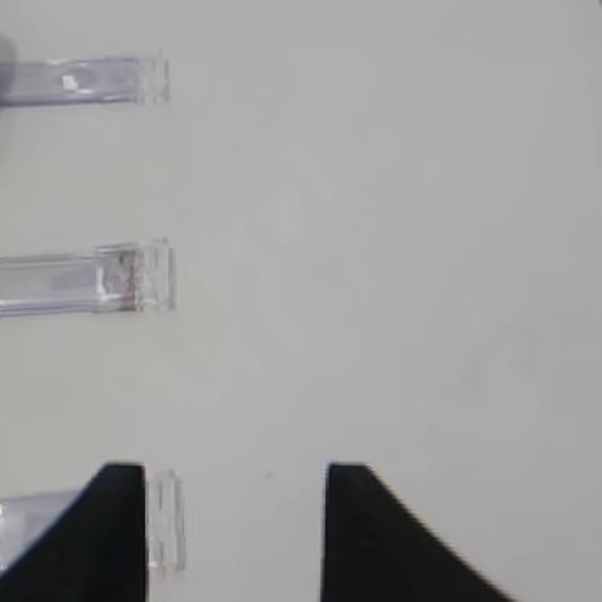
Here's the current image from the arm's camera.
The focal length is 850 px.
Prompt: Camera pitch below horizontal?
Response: 52 degrees

